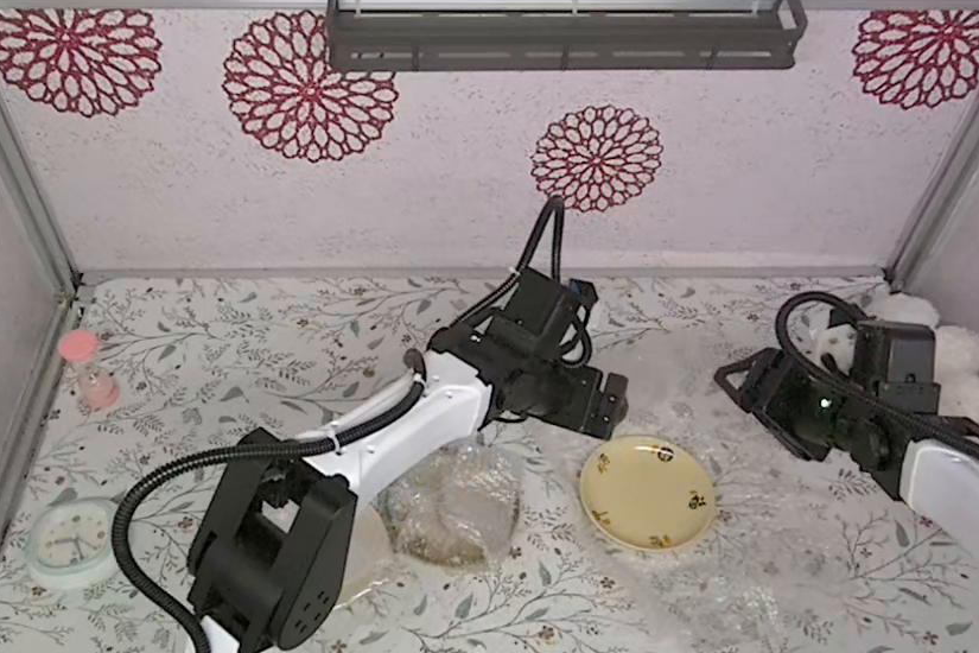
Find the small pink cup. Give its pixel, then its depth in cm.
(100, 393), 108.9 cm
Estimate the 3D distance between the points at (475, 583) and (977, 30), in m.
0.844
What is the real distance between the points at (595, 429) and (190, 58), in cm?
62.7
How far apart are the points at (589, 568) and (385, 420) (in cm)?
42.7
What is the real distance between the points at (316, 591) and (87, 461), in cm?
57.9
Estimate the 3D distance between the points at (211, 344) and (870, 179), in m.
0.893
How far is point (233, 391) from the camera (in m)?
1.114
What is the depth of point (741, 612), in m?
0.913
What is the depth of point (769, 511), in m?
0.995
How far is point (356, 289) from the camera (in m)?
1.223
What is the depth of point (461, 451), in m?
0.985
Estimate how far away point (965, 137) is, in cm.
109.3
